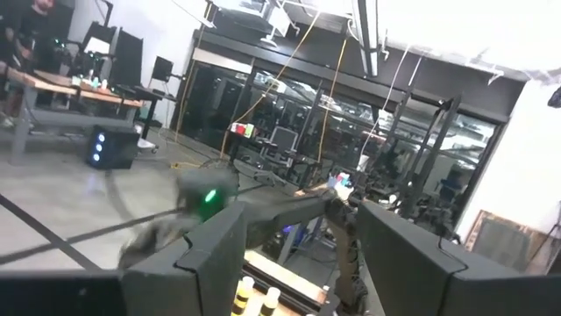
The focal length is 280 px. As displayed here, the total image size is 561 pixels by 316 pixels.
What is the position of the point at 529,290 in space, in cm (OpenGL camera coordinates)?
(3.8, -2.0, -4.3)

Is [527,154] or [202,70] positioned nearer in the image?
[527,154]

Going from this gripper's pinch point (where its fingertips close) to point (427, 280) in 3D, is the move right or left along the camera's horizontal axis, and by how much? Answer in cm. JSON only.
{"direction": "right", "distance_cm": 2.4}

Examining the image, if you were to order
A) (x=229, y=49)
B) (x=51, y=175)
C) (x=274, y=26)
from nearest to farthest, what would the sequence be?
1. (x=51, y=175)
2. (x=274, y=26)
3. (x=229, y=49)

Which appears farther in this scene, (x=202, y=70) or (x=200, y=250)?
(x=202, y=70)

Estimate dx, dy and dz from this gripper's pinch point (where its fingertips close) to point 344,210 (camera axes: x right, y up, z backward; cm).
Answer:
(11.6, -8.2, -47.3)

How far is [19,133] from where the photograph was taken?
2686 mm

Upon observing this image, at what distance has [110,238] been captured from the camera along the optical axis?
2181 millimetres

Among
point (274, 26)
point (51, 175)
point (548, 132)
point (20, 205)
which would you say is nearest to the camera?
point (20, 205)

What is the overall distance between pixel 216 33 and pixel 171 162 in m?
2.584

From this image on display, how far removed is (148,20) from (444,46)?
4322mm

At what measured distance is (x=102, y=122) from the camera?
130.60 inches

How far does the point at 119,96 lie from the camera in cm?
333.9

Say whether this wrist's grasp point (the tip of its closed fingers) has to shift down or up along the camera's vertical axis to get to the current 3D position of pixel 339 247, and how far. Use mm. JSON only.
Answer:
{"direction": "down", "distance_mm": 183}

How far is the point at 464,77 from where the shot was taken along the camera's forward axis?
13.926 feet

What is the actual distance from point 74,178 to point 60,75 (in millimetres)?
1190

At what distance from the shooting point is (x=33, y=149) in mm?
3141

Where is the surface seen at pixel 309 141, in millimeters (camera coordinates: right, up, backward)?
(477, 329, -4931)

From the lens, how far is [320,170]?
15.365 feet

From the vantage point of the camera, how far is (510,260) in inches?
102.22

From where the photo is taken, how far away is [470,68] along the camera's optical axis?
4220 mm

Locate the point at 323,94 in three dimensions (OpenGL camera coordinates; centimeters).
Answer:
(71.1, 113.4, -485.8)

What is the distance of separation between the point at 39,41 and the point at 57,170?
1382 mm

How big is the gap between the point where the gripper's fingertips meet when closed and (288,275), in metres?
0.914

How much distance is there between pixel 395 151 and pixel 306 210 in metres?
4.366

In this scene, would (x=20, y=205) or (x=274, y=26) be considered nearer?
(x=20, y=205)

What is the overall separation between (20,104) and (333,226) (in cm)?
347.0
